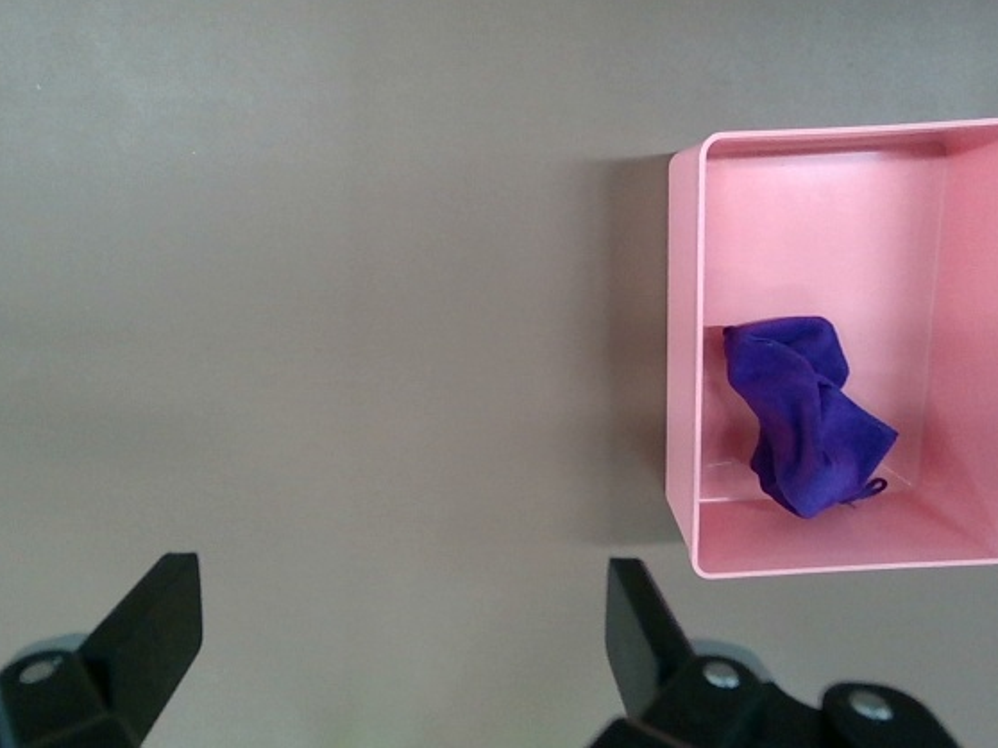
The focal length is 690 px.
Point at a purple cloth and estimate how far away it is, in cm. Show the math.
Position in the image: (820, 448)
Endpoints: (789, 317), (838, 502)
Span in pixels = √((838 - 789)² + (502 - 317)²) = 191 px
Real span ≈ 14.8 cm
Depth = focal length · real span / span in pixels = 690 · 14.8 / 191 = 53.5 cm
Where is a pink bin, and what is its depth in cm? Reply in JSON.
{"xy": [879, 229], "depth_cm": 55.8}
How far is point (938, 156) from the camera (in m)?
0.544
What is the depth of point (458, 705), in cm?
65.0
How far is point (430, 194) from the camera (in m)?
0.551
